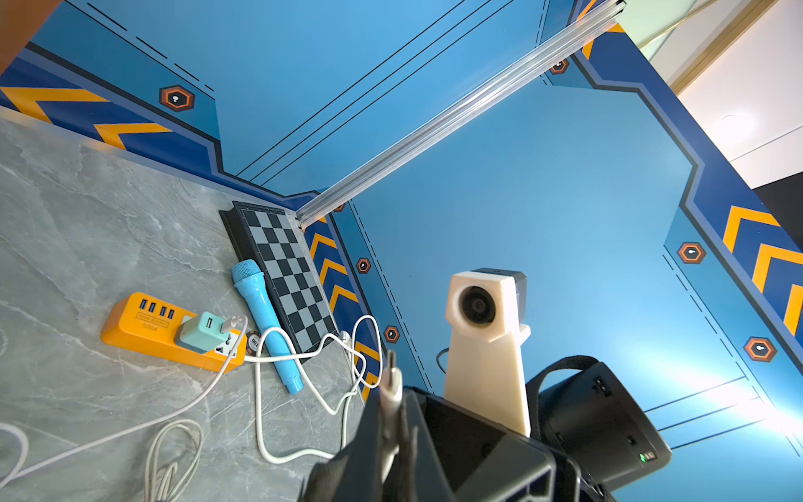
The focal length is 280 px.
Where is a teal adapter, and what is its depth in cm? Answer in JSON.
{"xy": [199, 335], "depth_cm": 33.4}
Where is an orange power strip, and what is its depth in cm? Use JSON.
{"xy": [143, 323], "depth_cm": 32.0}
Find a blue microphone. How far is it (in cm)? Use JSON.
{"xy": [246, 274], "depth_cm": 48.5}
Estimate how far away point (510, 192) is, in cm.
71.6
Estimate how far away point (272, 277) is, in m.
0.54
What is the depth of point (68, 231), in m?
0.32
